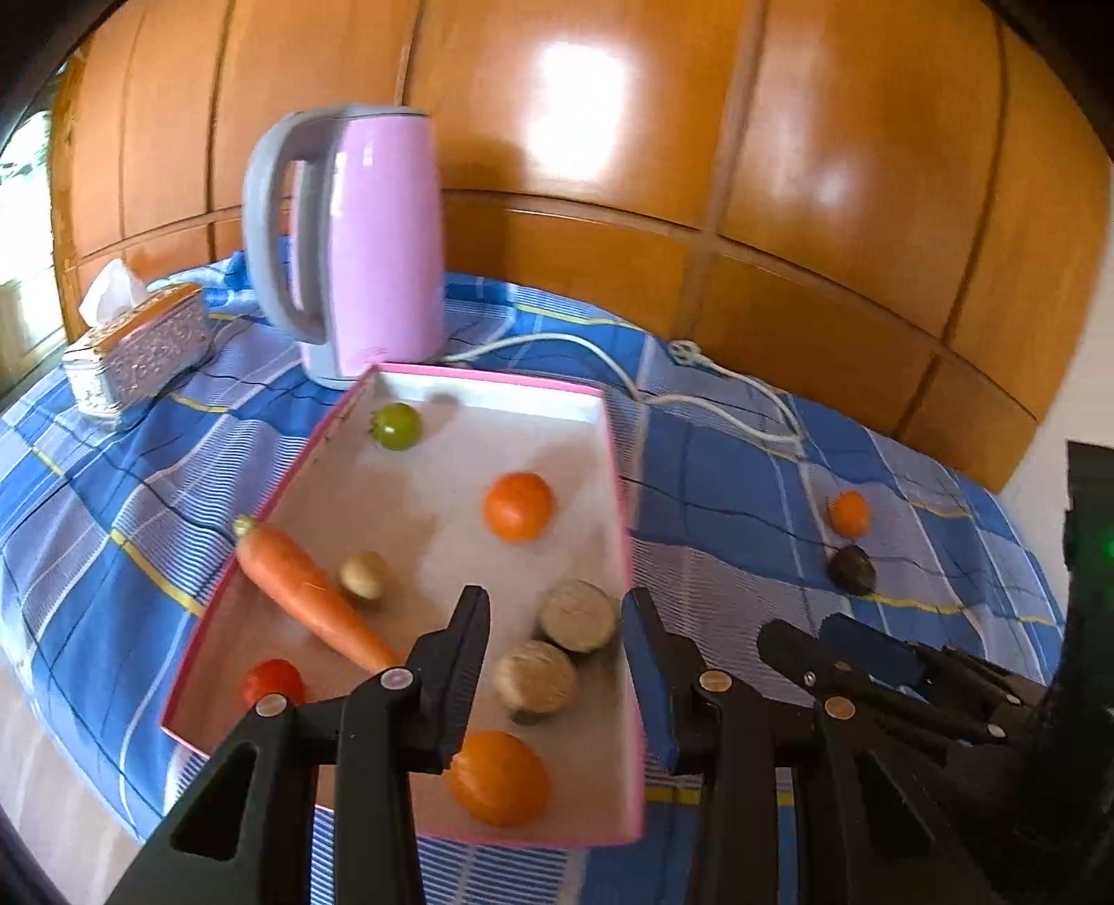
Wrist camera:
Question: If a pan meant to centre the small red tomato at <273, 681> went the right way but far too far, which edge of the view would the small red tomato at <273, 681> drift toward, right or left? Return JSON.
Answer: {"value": "right"}

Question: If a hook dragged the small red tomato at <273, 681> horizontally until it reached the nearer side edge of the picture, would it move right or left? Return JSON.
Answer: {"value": "left"}

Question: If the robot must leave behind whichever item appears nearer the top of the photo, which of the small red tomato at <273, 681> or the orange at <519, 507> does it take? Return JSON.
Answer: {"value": "the small red tomato"}

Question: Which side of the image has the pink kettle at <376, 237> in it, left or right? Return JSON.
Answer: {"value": "left"}

